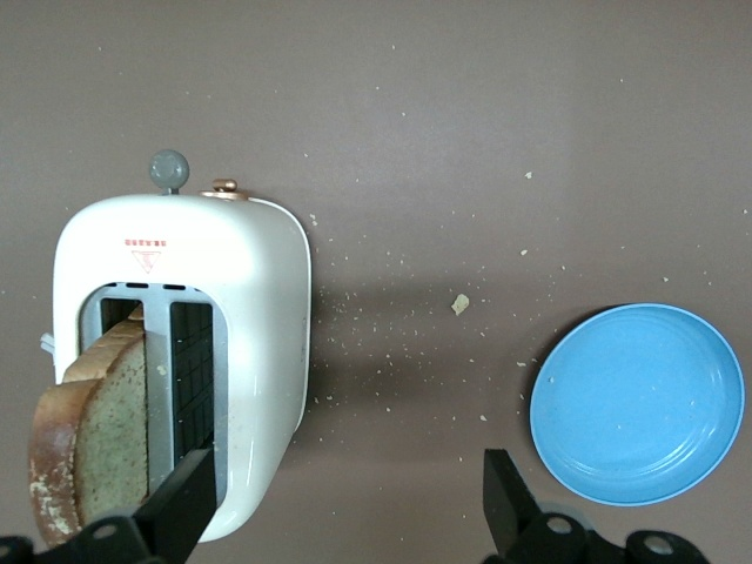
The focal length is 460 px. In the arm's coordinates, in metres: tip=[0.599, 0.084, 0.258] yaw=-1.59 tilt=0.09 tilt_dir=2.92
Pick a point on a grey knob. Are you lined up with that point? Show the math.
Grey knob: at (168, 169)
Going straight down, the gripper lands at: (374, 303)
Error right in the picture ~ -0.116 m
Error up in the picture ~ 0.114 m
Picture right, in the arm's axes = (cos(yaw), sin(yaw)) = (cos(-1.59), sin(-1.59)) = (-0.019, -1.000)
Picture up, in the arm's axes = (-sin(yaw), cos(yaw)) = (1.000, -0.019)
Move = error right * picture right + error up * picture up = -0.116 * (-0.019, -1.000) + 0.114 * (1.000, -0.019) = (0.116, 0.114) m
Target = tip + move = (0.599, 0.084) + (0.116, 0.114) = (0.715, 0.198) m
Distance to move = sqrt(0.116**2 + 0.114**2) = 0.163 m
Lined up (within 0.02 m)? 0.163 >= 0.02, so no
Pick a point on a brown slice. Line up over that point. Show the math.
Brown slice: at (87, 447)
Going straight down, the gripper lands at: (374, 303)
Error right in the picture ~ -0.130 m
Error up in the picture ~ -0.019 m
Picture right, in the arm's axes = (cos(yaw), sin(yaw)) = (cos(-1.59), sin(-1.59)) = (-0.019, -1.000)
Picture up, in the arm's axes = (-sin(yaw), cos(yaw)) = (1.000, -0.019)
Move = error right * picture right + error up * picture up = -0.130 * (-0.019, -1.000) + (-0.019) * (1.000, -0.019) = (-0.017, 0.130) m
Target = tip + move = (0.599, 0.084) + (-0.017, 0.130) = (0.582, 0.214) m
Distance to move = sqrt((-0.017)**2 + 0.130**2) = 0.131 m
Lined up already (within 0.02 m)? 0.131 >= 0.02, so no
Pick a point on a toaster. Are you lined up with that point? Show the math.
Toaster: at (213, 261)
Going straight down, the gripper lands at: (374, 303)
Error right in the picture ~ -0.085 m
Error up in the picture ~ 0.061 m
Picture right, in the arm's axes = (cos(yaw), sin(yaw)) = (cos(-1.59), sin(-1.59)) = (-0.019, -1.000)
Picture up, in the arm's axes = (-sin(yaw), cos(yaw)) = (1.000, -0.019)
Move = error right * picture right + error up * picture up = -0.085 * (-0.019, -1.000) + 0.061 * (1.000, -0.019) = (0.063, 0.084) m
Target = tip + move = (0.599, 0.084) + (0.063, 0.084) = (0.662, 0.168) m
Distance to move = sqrt(0.063**2 + 0.084**2) = 0.105 m
Lined up (within 0.02 m)? 0.105 >= 0.02, so no
